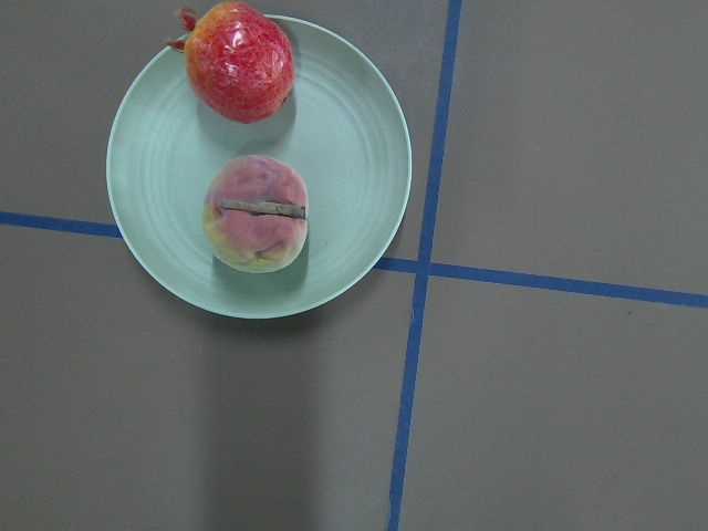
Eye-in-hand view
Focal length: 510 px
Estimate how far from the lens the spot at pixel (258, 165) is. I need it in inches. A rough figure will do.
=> Roughly 14 in from the viewpoint.
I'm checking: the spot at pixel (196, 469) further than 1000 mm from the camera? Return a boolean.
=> false
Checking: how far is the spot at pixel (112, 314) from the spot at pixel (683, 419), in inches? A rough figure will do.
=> Roughly 18 in.
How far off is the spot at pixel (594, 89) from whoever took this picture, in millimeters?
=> I'd estimate 412 mm.
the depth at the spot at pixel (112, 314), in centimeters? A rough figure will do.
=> That's 41 cm.
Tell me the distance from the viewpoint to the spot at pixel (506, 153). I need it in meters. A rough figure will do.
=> Maybe 0.41 m.
